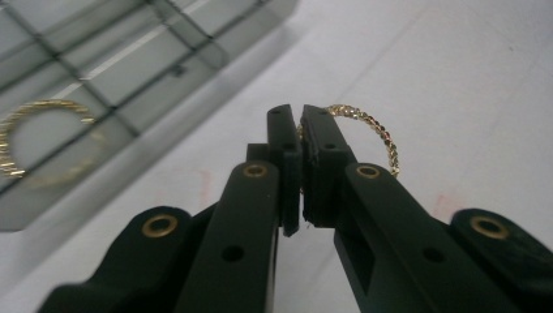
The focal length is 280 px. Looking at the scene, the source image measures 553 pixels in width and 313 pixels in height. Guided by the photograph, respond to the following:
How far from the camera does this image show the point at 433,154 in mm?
180

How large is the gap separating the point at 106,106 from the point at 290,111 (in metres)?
0.102

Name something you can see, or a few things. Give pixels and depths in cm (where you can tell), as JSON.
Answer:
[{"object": "gold ring", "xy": [377, 128]}, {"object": "clear compartment box", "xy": [131, 72]}, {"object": "white table", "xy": [457, 59], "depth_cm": 20.8}]

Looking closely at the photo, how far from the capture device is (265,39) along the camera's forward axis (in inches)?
7.11

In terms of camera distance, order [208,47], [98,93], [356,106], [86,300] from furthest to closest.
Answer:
1. [356,106]
2. [98,93]
3. [208,47]
4. [86,300]

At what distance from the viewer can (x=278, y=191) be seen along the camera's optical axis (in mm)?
75

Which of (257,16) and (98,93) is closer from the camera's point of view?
(98,93)

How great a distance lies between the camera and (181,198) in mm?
143

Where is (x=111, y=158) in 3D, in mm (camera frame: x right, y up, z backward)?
(-83, -1, -142)

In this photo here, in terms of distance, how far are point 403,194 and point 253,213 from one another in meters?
0.037

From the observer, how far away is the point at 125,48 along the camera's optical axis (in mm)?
160

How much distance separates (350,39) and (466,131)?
0.100 m

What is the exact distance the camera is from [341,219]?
3.43 inches

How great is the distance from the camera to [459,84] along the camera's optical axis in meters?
0.201

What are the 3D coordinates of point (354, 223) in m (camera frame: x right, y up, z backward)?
(0.021, -0.018, -0.078)

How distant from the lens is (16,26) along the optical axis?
5.97 inches

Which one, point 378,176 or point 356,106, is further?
point 356,106

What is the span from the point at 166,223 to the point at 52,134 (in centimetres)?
11.7
